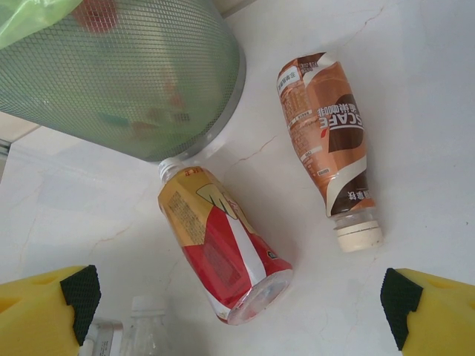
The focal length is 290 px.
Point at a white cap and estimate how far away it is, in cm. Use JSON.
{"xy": [365, 235], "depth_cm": 20.9}
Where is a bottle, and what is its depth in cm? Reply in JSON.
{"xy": [325, 127], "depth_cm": 22.3}
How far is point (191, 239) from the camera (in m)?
0.247
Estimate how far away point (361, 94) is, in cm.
27.3
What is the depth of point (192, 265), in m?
0.242
